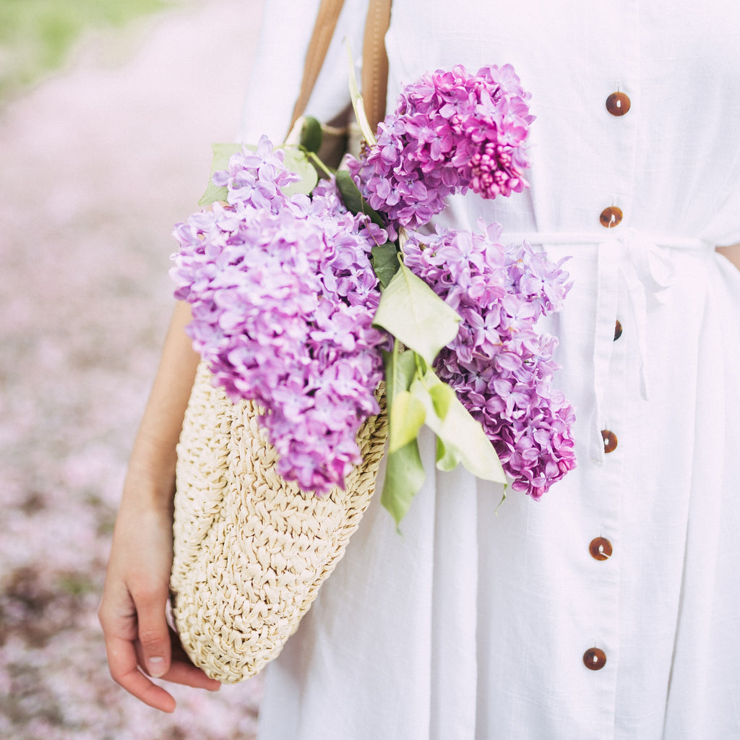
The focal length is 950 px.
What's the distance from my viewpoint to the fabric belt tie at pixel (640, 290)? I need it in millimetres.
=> 727 millimetres.
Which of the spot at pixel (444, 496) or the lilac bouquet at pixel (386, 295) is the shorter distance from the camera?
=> The lilac bouquet at pixel (386, 295).
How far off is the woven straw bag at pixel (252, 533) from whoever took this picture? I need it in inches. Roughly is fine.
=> 27 inches.
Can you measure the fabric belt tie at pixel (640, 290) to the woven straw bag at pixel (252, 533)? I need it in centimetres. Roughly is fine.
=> 34 centimetres.
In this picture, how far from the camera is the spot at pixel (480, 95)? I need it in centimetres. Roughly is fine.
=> 61 centimetres.
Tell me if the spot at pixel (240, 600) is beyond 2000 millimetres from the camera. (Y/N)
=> N.
